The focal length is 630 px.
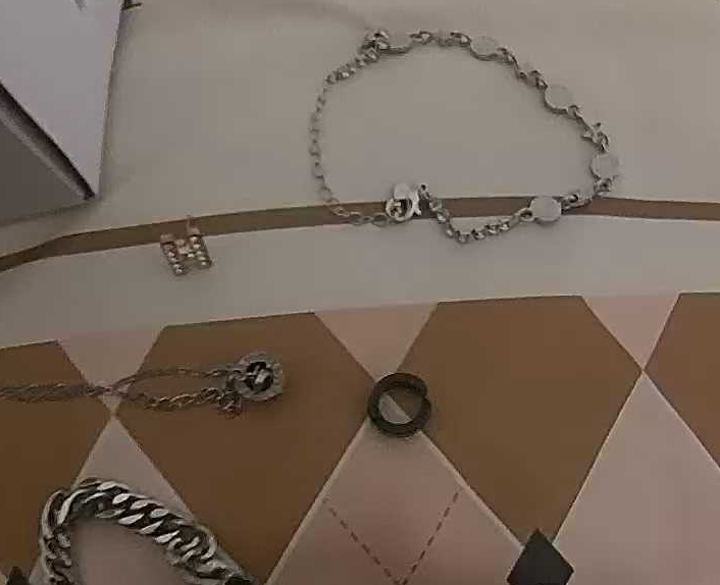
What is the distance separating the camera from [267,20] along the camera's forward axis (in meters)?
0.157

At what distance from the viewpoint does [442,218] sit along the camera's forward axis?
143 mm

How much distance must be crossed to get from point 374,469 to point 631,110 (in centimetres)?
11.4

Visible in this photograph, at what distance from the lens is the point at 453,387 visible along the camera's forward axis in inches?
5.22

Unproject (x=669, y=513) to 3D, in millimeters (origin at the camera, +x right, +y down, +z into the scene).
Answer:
(71, 48, 125)

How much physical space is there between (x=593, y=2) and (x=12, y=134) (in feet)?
0.503

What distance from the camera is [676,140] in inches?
5.96

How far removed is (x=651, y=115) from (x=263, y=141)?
0.100 metres

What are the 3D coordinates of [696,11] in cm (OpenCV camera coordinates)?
(10.2, -9.6, 16.6)

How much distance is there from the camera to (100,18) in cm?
13.8

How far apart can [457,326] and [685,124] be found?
89mm

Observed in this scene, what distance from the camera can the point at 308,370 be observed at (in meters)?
0.133

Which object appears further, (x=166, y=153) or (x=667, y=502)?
(x=166, y=153)

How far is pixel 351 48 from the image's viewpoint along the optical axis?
15.5 cm

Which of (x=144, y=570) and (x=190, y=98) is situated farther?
(x=190, y=98)

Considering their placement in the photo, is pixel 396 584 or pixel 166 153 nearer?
pixel 396 584

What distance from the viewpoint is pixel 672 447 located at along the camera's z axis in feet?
0.425

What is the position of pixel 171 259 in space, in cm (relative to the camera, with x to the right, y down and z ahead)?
(-4.2, -0.9, 13.7)

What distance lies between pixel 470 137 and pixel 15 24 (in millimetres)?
103

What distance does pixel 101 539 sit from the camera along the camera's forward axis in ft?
0.402

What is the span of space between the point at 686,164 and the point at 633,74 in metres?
0.029
